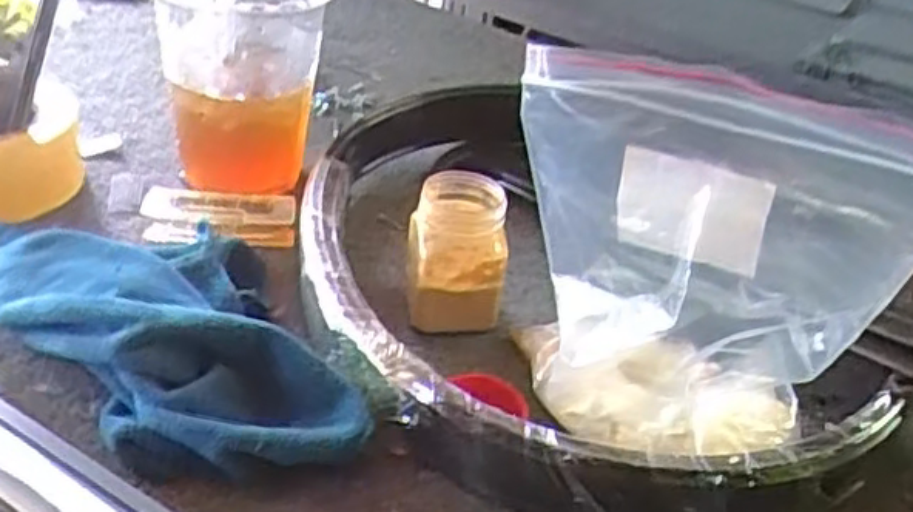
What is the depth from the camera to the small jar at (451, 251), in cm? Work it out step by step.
Opposite edges: (456, 169), (456, 333)
Real span across the line of sight ≈ 8.9 cm
Apparent span = 333 - 169 = 164 px
Focal length ≈ 960 px
Distance = focal length · real span / apparent span = 960 · 8.9 / 164 = 52.1 cm
